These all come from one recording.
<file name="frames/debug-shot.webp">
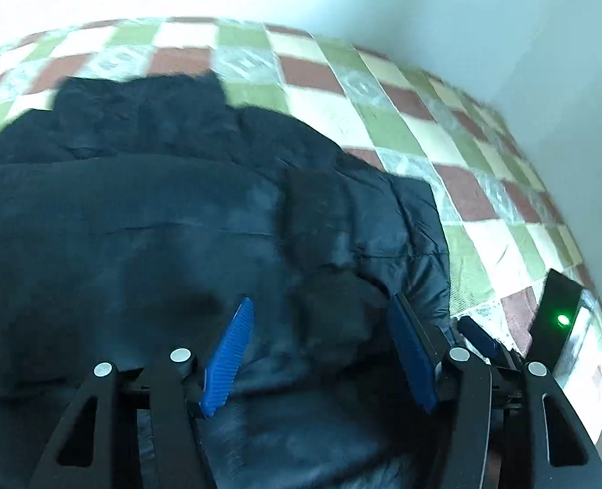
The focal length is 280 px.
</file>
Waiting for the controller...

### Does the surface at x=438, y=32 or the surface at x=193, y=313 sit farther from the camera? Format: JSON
{"result": "surface at x=438, y=32"}

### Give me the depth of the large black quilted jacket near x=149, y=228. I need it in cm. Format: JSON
{"result_cm": 16.6}

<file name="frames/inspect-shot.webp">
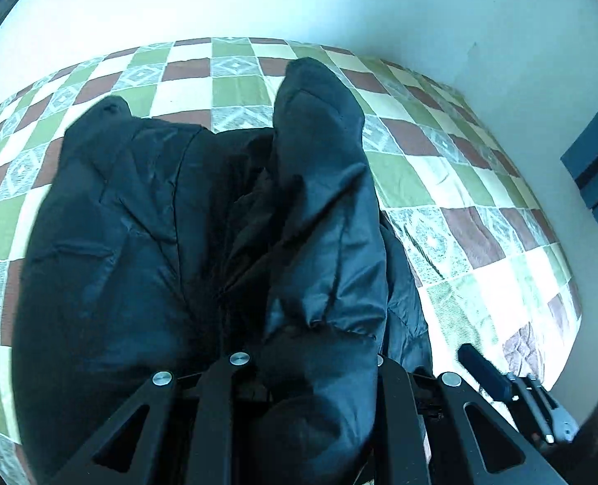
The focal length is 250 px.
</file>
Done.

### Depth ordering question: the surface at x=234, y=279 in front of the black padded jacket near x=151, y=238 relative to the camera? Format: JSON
{"result": true}

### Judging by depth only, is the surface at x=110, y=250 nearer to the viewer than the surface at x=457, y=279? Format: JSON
{"result": true}

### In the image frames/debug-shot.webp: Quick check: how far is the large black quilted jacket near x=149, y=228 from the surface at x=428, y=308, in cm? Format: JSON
{"result_cm": 21.3}

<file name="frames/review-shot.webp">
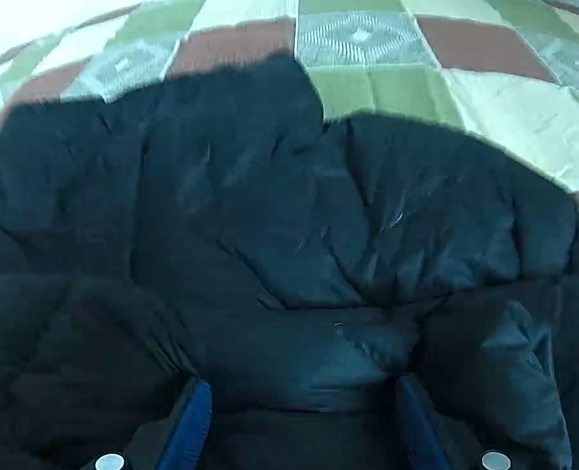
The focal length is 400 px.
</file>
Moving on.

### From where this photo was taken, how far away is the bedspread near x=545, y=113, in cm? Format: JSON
{"result_cm": 20.4}

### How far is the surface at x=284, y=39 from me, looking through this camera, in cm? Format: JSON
{"result_cm": 28.3}

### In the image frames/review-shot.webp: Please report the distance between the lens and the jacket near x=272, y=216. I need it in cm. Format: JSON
{"result_cm": 14.2}

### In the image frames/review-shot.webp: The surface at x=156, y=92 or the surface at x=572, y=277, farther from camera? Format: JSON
{"result": "surface at x=156, y=92"}

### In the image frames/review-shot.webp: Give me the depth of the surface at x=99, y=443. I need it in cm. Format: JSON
{"result_cm": 9.3}

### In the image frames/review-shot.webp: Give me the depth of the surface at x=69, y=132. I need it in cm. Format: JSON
{"result_cm": 19.5}

